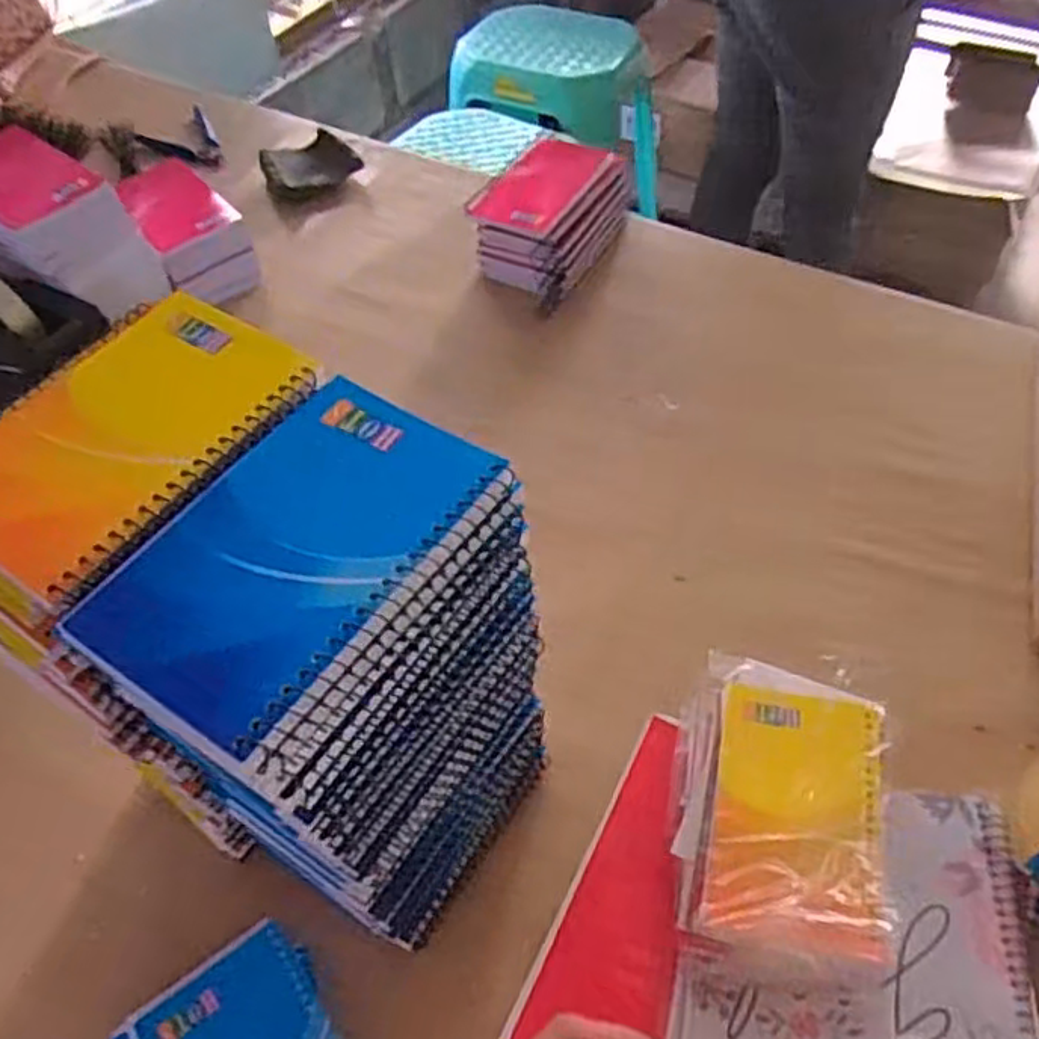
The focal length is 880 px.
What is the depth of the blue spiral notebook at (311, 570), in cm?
29.0
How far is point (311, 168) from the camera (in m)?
0.881
